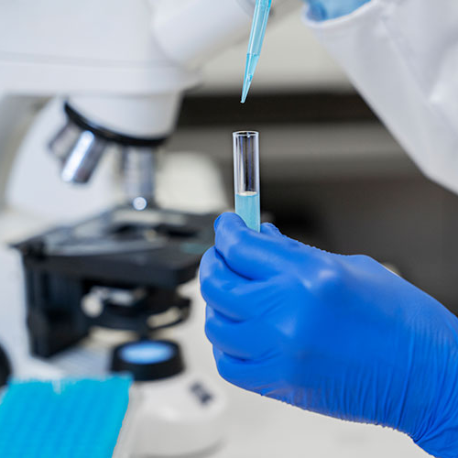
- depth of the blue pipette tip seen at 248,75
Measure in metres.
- About 0.389 metres.
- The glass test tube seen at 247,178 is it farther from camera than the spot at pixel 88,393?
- No.
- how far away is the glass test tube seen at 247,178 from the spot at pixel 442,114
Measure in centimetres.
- About 21.5 centimetres.
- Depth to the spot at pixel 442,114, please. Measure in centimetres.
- About 57.3 centimetres.
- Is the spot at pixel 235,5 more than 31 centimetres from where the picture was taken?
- Yes.
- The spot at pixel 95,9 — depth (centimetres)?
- About 51.9 centimetres.
